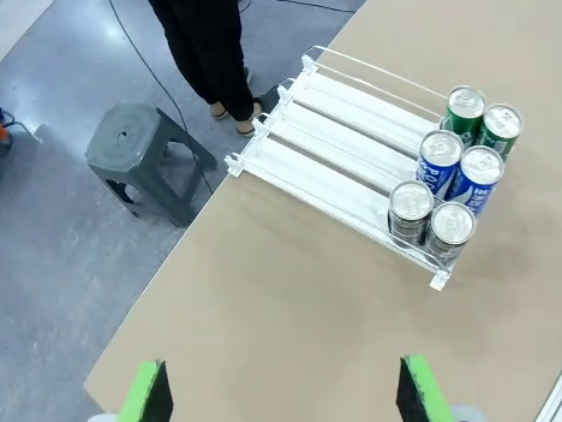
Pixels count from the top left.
Is the dispenser at [338, 150] nearer the camera than the grey stool at [145, 156], or is it the reverse?
A: the dispenser
B: the grey stool

A

The spot at [47, 168] vs the spot at [314, 301]: is the first one farther from the camera?
A: Yes
B: No

A

Tell me the distance between the camera and the spot at [390, 215].
A: 51.6 cm
B: 227.2 cm
C: 108.2 cm

A

Next: depth of the spot at [55, 18] minus depth of the spot at [364, 53].
A: 46.6 cm
B: 176.5 cm
C: 72.6 cm
D: 113.2 cm

B

what is distance of the spot at [215, 356] to the camera
A: 32.8 cm
B: 202.9 cm
C: 60.2 cm
D: 110.5 cm

C

How far away does the spot at [58, 324] sit from the point where this was shot?
A: 52.7 cm
B: 76.7 cm
C: 162.7 cm
D: 111.7 cm

C

how far is it the spot at [390, 215] to the grey stool at [145, 156]
A: 441.6 cm
B: 917.2 cm
C: 212.6 cm
D: 102.4 cm

D

